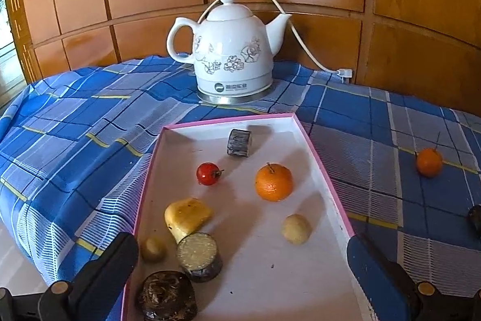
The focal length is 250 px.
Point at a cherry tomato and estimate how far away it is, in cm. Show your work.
Pixel: (208, 173)
Edge pixels: (196, 169), (219, 178)
Size in the image = sqrt((219 - 196)^2 + (178 - 169)^2) = 25 px
Physical size ≈ 2.7 cm
Depth = focal length * physical size / size in the image = 250 * 2.7 / 25 = 27.0 cm
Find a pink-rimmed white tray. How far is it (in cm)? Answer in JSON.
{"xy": [330, 185], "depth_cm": 23.8}
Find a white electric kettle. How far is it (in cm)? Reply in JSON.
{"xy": [229, 55], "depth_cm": 39.0}
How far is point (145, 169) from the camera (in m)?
0.30
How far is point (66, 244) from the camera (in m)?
0.22
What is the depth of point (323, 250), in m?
0.21
